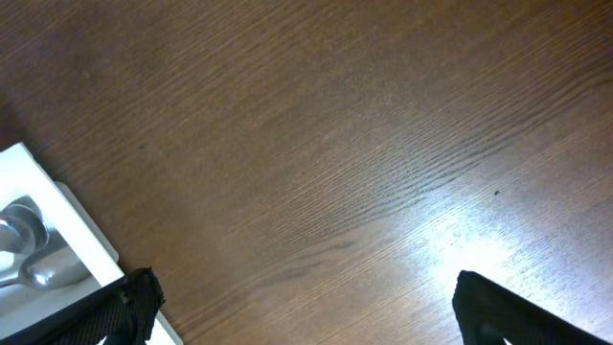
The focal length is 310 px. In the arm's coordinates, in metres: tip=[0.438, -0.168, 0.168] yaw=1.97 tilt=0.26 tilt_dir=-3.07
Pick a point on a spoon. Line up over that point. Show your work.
Spoon: pixel (50, 269)
Where the gripper would land: (287, 176)
Gap right in the image ≈ -0.192 m
Gap up in the image ≈ -0.072 m
Image right, in the arm's axes = (cos(yaw), sin(yaw)) = (cos(1.97), sin(1.97)) = (-0.389, 0.921)
Image up, in the arm's axes = (-sin(yaw), cos(yaw)) = (-0.921, -0.389)
Move = gap right × image right + gap up × image up = -0.192 × (-0.389, 0.921) + (-0.072) × (-0.921, -0.389) = (0.141, -0.149) m
Target = tip + move = (0.438, -0.168) + (0.141, -0.149) = (0.579, -0.317) m
Length of the move = √(0.141² + (-0.149)²) = 0.205 m
Already lined up (within 0.02 m)? 0.205 ≥ 0.02, so no
